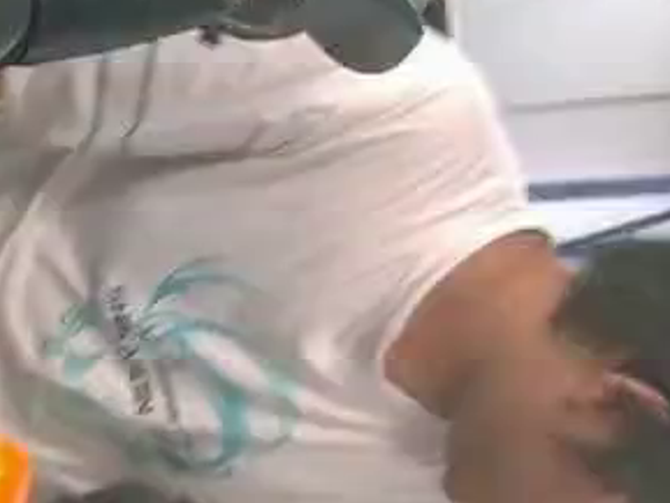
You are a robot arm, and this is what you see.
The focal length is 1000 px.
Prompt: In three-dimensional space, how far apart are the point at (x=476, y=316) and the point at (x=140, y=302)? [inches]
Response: Approximately 8.1 in

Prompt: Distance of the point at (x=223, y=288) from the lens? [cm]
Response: Approximately 61.5 cm

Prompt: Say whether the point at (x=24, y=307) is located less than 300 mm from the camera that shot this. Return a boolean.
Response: False

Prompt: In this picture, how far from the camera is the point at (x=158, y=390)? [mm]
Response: Approximately 628 mm

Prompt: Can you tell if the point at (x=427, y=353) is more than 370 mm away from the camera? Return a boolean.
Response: True

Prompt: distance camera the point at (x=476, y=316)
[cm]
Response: Approximately 58.9 cm

